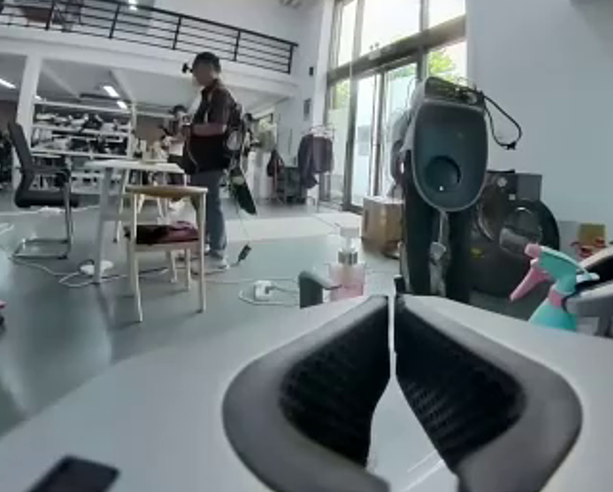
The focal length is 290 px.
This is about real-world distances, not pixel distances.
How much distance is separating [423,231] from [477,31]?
8.776 feet

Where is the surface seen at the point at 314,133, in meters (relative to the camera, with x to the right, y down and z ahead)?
(0.088, -2.245, 5.687)

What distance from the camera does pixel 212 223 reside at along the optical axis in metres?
2.431

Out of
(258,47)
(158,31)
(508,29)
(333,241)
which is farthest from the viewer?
(258,47)

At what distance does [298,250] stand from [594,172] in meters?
2.902

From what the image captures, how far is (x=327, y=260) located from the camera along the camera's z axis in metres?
2.843

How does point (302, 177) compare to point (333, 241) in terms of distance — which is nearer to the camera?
point (333, 241)

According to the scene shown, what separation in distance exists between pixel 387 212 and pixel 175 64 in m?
5.732

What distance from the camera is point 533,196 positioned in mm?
1760

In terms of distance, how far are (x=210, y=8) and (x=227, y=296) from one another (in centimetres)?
681.2

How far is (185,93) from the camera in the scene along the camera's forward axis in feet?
21.908

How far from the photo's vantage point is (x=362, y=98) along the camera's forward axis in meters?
4.842

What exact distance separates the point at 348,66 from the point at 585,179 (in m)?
4.826

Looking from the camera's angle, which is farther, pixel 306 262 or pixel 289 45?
pixel 289 45

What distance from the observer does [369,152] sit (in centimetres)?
486.1

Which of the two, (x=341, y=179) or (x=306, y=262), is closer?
(x=306, y=262)

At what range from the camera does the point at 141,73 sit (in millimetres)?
5580

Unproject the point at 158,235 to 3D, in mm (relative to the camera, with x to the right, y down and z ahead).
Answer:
(-832, -28, 1684)

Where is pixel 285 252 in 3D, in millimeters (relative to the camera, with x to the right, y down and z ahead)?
(-210, 68, 3055)

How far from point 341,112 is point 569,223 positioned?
4.840 metres

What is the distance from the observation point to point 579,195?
176.4 cm

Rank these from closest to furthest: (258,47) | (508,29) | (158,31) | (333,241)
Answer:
(508,29), (333,241), (158,31), (258,47)

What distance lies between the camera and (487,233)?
183.0 centimetres
